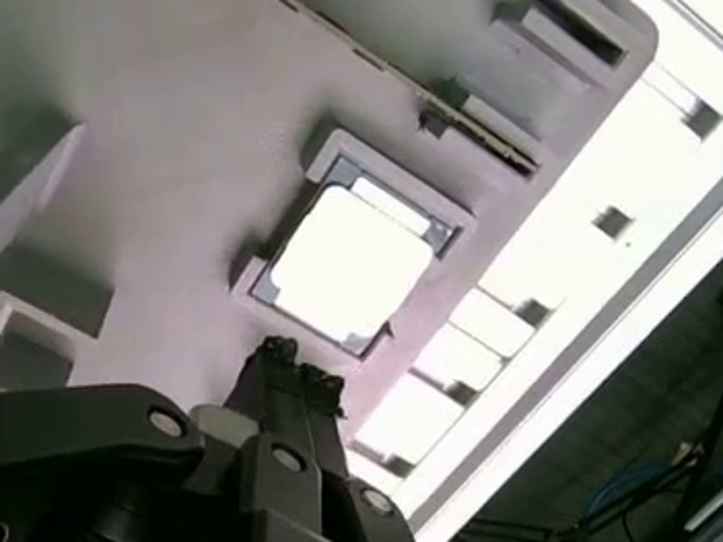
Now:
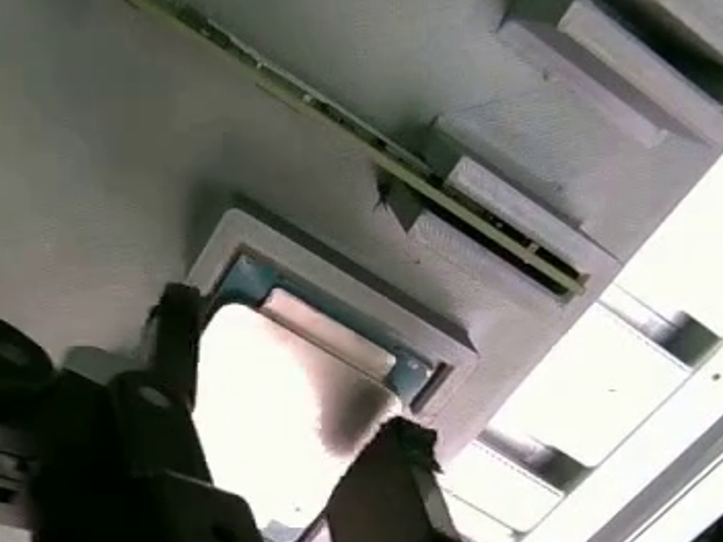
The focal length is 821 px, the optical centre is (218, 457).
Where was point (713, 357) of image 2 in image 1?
[626, 232]
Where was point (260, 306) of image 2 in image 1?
[350, 188]
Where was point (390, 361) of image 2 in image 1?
[426, 224]
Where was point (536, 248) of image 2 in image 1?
[512, 147]
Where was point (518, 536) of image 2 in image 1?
[504, 362]
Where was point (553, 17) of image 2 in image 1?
[519, 18]
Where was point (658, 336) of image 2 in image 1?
[593, 221]
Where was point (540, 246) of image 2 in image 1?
[514, 146]
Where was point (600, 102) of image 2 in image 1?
[549, 67]
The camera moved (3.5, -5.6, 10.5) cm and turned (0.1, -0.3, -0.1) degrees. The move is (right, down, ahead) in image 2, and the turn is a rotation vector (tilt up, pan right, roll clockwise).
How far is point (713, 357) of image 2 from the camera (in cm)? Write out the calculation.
Match in image 1: (626, 232)
Lens distortion: small
With the camera's turn undone = (626, 232) rotated by (-0.1, 0.3, 0.1) degrees = (632, 234)
Shift in y = 234 - 357 = -123 px
Pixels from centre = 234 - 457 = -223 px
Depth = (focal length * move down - pixels from centre * move ahead) / shift = (821 * (-5.6) - (-223) * 10.5) / (-123) = (-4597.6 - (-2341.5)) / (-123) = -2256.1 / (-123) = 18.3 cm
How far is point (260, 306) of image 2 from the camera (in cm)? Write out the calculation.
Match in image 1: (350, 188)
Lens distortion: small
With the camera's turn undone = (350, 188) rotated by (-0.1, 0.3, 0.1) degrees = (355, 190)
Shift in y = 190 - 306 = -116 px
Pixels from centre = 190 - 457 = -267 px
Depth = (focal length * move down - pixels from centre * move ahead) / shift = (821 * (-5.6) - (-267) * 10.5) / (-116) = (-4597.6 - (-2803.5)) / (-116) = -1794.1 / (-116) = 15.5 cm
